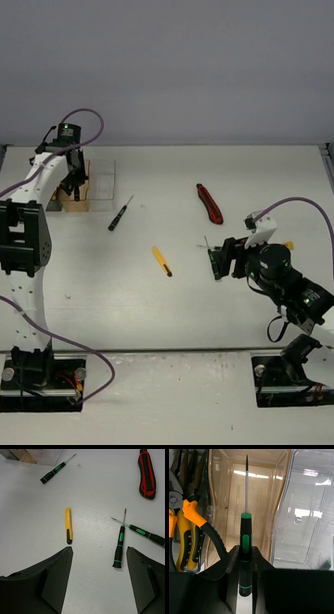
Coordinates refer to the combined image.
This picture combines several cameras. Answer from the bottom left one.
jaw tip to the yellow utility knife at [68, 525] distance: 21.6 cm
